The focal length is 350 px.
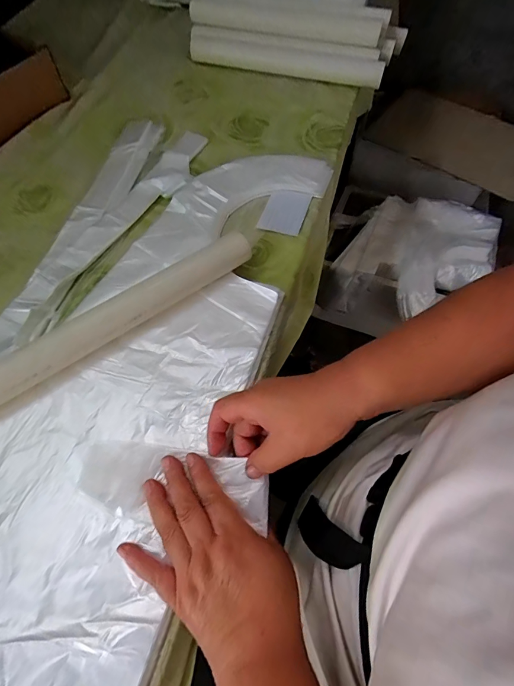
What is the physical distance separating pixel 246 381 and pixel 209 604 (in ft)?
0.63

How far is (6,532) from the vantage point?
0.31 m

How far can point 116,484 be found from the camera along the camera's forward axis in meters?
0.33

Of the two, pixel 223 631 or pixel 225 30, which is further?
pixel 225 30

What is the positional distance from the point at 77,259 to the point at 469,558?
48.7cm

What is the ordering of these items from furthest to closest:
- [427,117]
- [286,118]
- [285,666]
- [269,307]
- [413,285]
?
[427,117] → [413,285] → [286,118] → [269,307] → [285,666]

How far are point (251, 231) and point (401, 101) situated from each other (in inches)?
40.51

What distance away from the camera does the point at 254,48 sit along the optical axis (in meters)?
0.63

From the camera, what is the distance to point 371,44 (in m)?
0.61

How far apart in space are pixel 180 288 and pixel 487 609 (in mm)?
370

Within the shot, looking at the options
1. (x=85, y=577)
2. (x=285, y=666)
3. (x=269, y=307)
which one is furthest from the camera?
(x=269, y=307)

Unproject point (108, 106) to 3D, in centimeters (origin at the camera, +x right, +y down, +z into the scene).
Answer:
(-25.3, -40.3, 60.4)

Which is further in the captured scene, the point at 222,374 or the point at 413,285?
the point at 413,285

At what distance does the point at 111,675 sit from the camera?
0.27m

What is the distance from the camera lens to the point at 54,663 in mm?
269

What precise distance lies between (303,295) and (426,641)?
0.48 meters

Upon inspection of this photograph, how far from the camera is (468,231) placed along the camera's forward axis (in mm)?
942

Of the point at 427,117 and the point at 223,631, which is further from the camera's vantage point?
the point at 427,117

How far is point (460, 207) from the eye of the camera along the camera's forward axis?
0.98 metres

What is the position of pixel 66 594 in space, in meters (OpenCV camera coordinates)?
(-0.157, 0.207, 0.292)

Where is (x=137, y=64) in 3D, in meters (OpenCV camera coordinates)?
(-0.221, -0.516, 0.656)

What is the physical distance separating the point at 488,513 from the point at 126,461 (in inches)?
11.38

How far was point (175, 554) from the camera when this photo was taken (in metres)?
0.29
